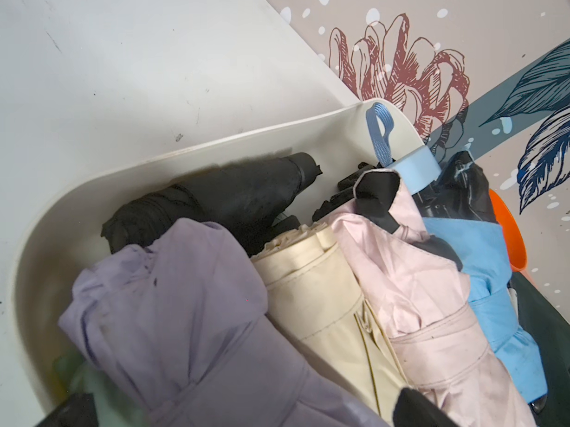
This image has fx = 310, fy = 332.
<question>Find the distance between the point at (132, 294) and the camera. Use cm.</question>
<answer>around 10.2 cm</answer>
<question>depth from camera for the storage box near (144, 167)
Use cm.</question>
<answer>around 13.8 cm</answer>
<question>Which is the more distant of the point at (482, 273) and the point at (70, 190)?</question>
<answer>the point at (482, 273)</answer>
<question>What is the depth value of the lilac umbrella near (192, 340), in cm?</question>
<answer>around 10.3 cm</answer>
<question>depth from camera for the point at (191, 226)
Use cm.</question>
<answer>around 11.7 cm</answer>
